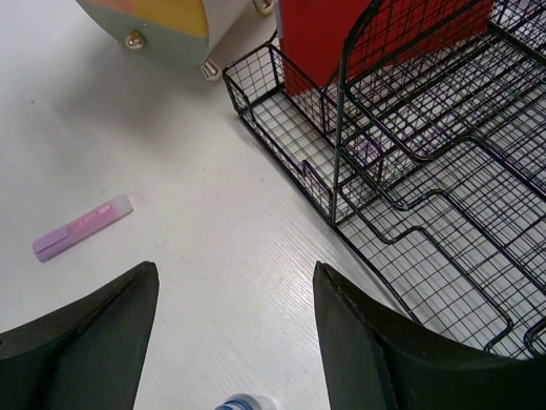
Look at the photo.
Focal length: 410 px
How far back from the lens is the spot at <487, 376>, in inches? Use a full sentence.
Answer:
Measured from the camera, the spot at <487, 376> is 1.7 in away.
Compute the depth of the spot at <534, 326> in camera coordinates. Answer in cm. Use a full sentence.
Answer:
The distance between the lens and the spot at <534, 326> is 34.7 cm.
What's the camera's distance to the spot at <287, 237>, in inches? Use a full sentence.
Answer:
The camera is separated from the spot at <287, 237> by 16.5 in.
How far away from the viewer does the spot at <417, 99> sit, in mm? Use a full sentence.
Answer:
Relative to the camera, the spot at <417, 99> sits at a depth of 468 mm.
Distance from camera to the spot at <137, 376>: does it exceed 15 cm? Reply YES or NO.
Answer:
NO.
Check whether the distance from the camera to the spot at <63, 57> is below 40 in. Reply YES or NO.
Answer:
YES.
